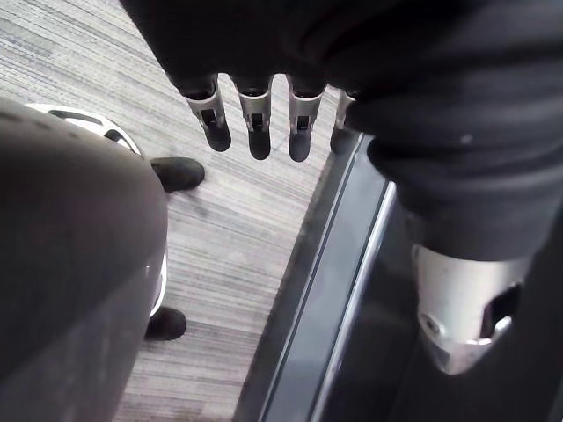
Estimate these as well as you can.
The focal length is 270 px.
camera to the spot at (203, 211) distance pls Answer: 55.4 cm
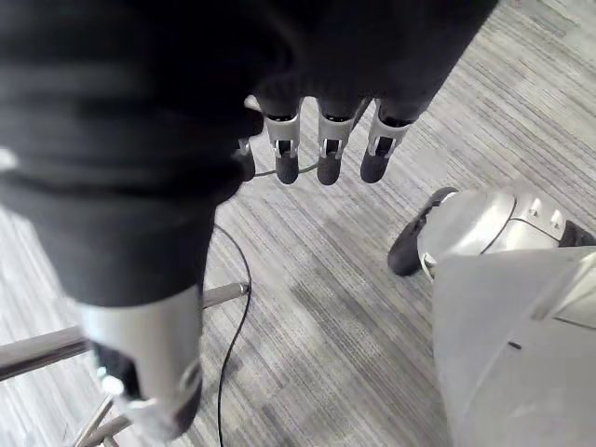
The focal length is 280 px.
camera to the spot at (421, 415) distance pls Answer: 52.7 cm
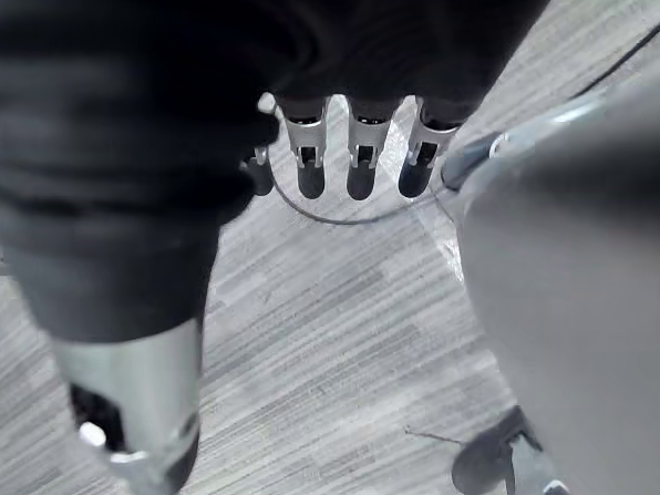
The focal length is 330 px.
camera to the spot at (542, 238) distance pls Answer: 15.6 cm
